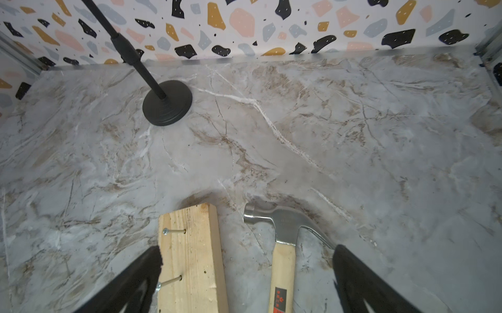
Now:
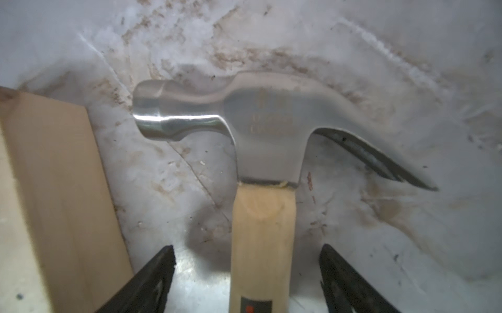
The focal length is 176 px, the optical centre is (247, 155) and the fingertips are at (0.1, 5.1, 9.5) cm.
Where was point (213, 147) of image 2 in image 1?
[264, 228]
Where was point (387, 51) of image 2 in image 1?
[327, 200]
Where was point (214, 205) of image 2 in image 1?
[263, 253]
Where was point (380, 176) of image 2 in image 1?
[328, 248]
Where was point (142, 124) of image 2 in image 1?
[246, 218]
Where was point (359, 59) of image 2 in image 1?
[318, 202]
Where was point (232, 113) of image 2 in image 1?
[275, 217]
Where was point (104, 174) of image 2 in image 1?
[219, 235]
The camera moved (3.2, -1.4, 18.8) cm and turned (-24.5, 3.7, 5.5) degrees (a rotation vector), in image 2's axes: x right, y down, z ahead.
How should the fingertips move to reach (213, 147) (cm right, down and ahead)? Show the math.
In image 1: (264, 228)
Lens distortion: small
Without the rotation = (264, 228) rotated by (24.5, -3.7, -5.5) degrees = (254, 148)
Parallax in x = 254 - 213 = 41 px
Pixels from centre = 254 - 247 = 7 px
Depth = (focal length * move right - pixels from centre * move ahead) / parallax = (176 * 3.2 - 7 * 18.8) / 41 = (563.2 - 131.6) / 41 = 431.6 / 41 = 10.5 cm
Right of the camera = (x - centre x) * depth / focal length = (213 - 247) * 10.5 / 176 = -2.0 cm
Down from the camera = (y - centre y) * depth / focal length = (147 - 155) * 10.5 / 176 = -0.5 cm
Offset = (right, down, depth) - fingertips = (-2.0, -0.5, 10.5) - (0.1, 5.1, 9.5) = (-2.1, -5.6, 1.0) cm
Is that point where the fingertips would close? no
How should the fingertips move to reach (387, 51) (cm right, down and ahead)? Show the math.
In image 1: (327, 200)
Lens distortion: small
Without the rotation = (327, 200) rotated by (24.5, -3.7, -5.5) degrees = (313, 116)
Parallax in x = 313 - 387 = -74 px
Pixels from centre = 313 - 247 = 66 px
Depth = (focal length * move right - pixels from centre * move ahead) / parallax = (176 * 3.2 - 66 * 18.8) / (-74) = (563.2 - 1240.8) / (-74) = -677.6 / (-74) = 9.2 cm
Right of the camera ~ 7.3 cm
Down from the camera ~ -5.1 cm
Offset = (right, down, depth) - fingertips = (7.3, -5.1, 9.2) - (0.1, 5.1, 9.5) = (7.2, -10.2, -0.3) cm
Is that point where the fingertips would close? no
